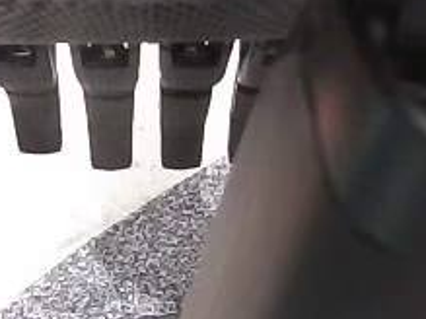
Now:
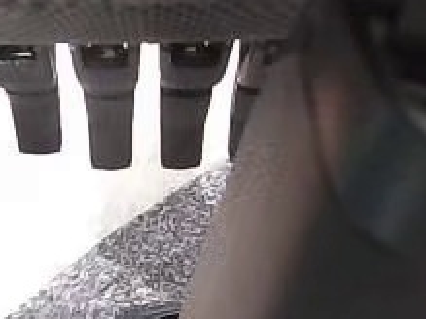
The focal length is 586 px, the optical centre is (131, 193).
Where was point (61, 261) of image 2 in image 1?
[35, 273]
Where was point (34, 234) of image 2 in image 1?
[4, 244]
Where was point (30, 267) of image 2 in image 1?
[0, 278]
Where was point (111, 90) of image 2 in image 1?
on the gripper
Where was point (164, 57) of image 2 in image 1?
on the gripper
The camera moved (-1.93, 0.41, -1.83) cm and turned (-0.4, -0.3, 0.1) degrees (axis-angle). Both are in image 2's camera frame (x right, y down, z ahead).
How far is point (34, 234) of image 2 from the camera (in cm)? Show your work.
In image 1: (4, 244)
Lens distortion: small
With the camera's turn undone = (4, 244) rotated by (0.4, 0.3, -0.1) degrees = (7, 240)
Disparity in x = 7 - 34 = -27 px
Pixels from centre = 7 - 131 = -124 px
Depth = (focal length × move right - pixels from centre × move ahead) / disparity = (586 × (-1.93) - (-124) × (-1.83)) / (-27) = (-1130.98 - 226.92) / (-27) = -1357.9 / (-27) = 50.3 cm
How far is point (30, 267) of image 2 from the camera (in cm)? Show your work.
In image 1: (0, 278)
Lens distortion: small
With the camera's turn undone = (0, 278) rotated by (0.4, 0.3, -0.1) degrees = (3, 274)
Disparity in x = 3 - 30 = -27 px
Pixels from centre = 3 - 131 = -128 px
Depth = (focal length × move right - pixels from centre × move ahead) / disparity = (586 × (-1.93) - (-128) × (-1.83)) / (-27) = (-1130.98 - 234.24) / (-27) = -1365.22 / (-27) = 50.6 cm
